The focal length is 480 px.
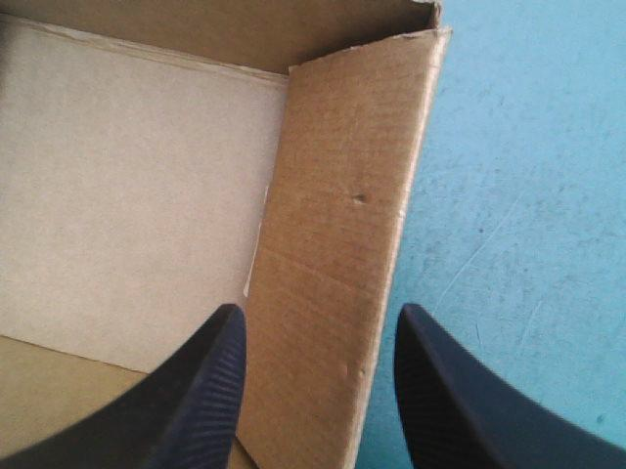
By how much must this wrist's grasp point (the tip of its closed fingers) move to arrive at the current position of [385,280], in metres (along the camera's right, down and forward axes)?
(0.022, -0.011, 0.029)

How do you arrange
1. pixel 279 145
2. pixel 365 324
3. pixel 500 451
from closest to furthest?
pixel 500 451 < pixel 365 324 < pixel 279 145

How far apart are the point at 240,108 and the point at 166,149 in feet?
0.152

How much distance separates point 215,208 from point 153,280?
5.3 centimetres

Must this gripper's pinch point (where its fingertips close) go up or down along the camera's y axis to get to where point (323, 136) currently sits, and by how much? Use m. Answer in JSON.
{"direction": "up", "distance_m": 0.064}

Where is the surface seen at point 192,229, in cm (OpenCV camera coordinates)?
(-6.6, 1.0, 26.8)

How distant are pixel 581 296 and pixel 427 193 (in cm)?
9.6

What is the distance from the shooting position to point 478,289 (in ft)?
0.849

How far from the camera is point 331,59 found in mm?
205

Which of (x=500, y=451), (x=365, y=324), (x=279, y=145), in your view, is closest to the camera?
(x=500, y=451)

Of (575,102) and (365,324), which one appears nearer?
(365,324)

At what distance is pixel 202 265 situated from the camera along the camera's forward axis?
26.8cm

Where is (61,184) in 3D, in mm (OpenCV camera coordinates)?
(-140, -16, 272)

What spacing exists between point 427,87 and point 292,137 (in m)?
0.095

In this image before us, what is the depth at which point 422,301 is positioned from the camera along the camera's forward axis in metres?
0.261

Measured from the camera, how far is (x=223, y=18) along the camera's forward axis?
207 mm

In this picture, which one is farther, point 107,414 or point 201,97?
point 201,97

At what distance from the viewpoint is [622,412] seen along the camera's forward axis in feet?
0.832

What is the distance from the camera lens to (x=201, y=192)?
268mm

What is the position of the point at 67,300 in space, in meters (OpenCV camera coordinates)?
(-0.136, 0.049, 0.272)

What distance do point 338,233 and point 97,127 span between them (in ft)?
0.556

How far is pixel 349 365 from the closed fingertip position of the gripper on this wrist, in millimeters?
40

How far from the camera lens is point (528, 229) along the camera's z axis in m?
0.257

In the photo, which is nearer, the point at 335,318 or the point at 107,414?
the point at 107,414

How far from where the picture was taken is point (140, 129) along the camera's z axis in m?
0.270

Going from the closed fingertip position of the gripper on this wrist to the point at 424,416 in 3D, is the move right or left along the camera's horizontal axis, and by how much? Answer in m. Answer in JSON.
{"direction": "right", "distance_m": 0.021}

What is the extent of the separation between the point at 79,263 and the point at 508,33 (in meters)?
0.264
